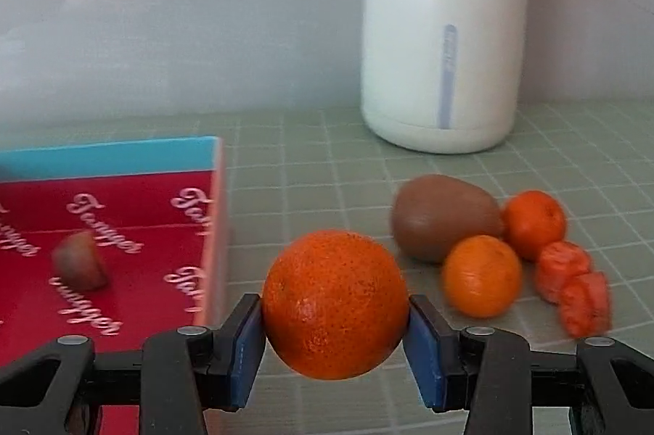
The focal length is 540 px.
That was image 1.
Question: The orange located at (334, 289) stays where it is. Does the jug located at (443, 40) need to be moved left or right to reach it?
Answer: Left.

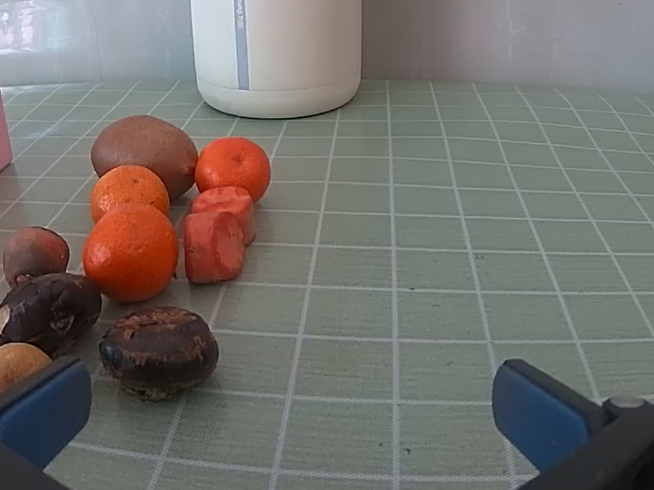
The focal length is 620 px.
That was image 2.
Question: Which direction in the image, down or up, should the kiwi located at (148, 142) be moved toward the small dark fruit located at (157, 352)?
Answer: Down.

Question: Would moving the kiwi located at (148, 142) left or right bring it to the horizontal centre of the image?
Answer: Right.

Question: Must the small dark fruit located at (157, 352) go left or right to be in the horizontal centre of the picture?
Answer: Right.

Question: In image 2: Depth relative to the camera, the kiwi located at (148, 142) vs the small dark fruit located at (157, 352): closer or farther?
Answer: Farther.

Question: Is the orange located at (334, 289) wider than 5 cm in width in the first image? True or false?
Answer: False.

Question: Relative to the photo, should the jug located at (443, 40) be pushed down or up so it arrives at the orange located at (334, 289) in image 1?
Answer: Down.

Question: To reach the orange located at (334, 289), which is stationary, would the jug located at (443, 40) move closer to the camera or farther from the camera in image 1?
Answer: Closer.

